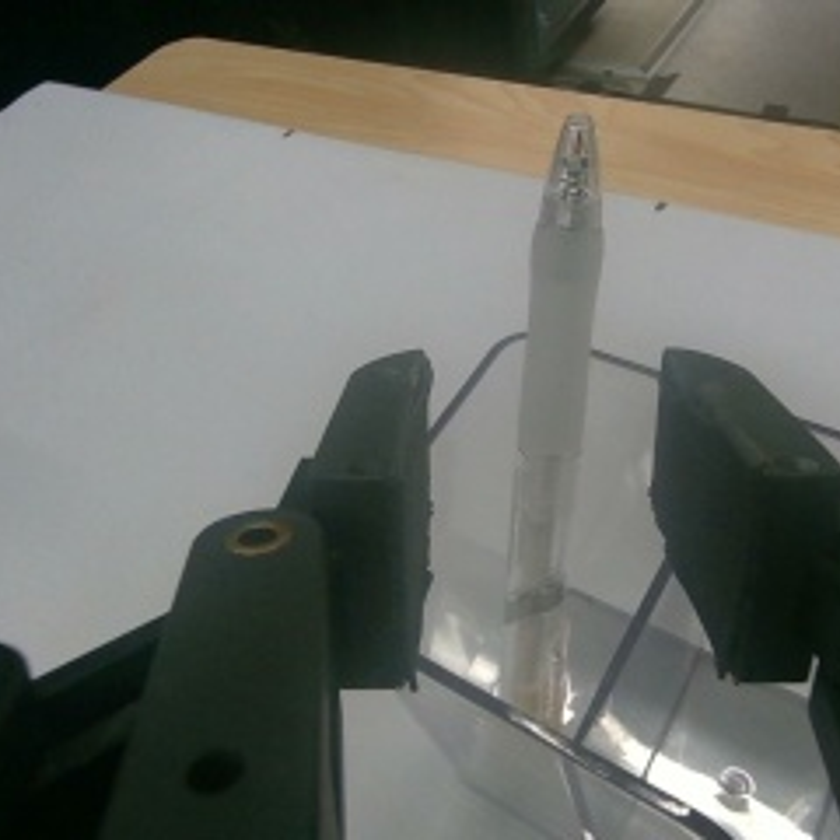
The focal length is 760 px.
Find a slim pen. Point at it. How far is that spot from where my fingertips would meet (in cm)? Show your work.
Where the fingertips would meet: at (549, 464), depth ≈ 11.2 cm
Slim pen: at (561, 334), depth ≈ 12.2 cm
Forward = object depth - fingertip depth = 12.2 - 11.2 = 1.0 cm
Right of the fingertips ≈ 0.3 cm
Down from the fingertips ≈ -2.0 cm
Distance = sqrt(forward^2 + right^2 + down^2) = sqrt(1.0^2 + 0.3^2 + (-2.0)^2) = 2.3 cm
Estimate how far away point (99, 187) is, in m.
0.387
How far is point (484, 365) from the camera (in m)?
0.276
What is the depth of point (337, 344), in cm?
29.2
